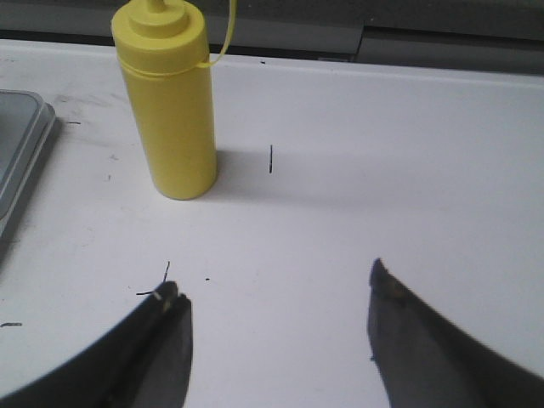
Query: in camera coordinates (x right, y down, z forward), what is the position of the bottle? use cm.
Result: (-6.8, -9.9, 26.2)
